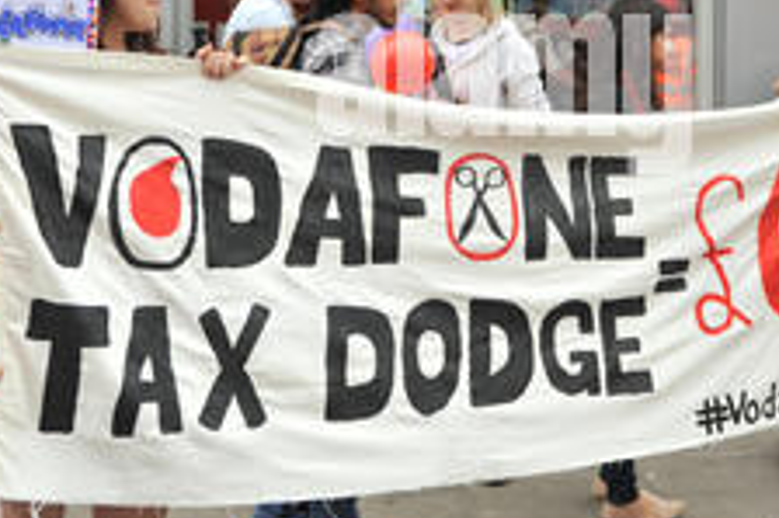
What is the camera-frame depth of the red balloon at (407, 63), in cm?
354.1
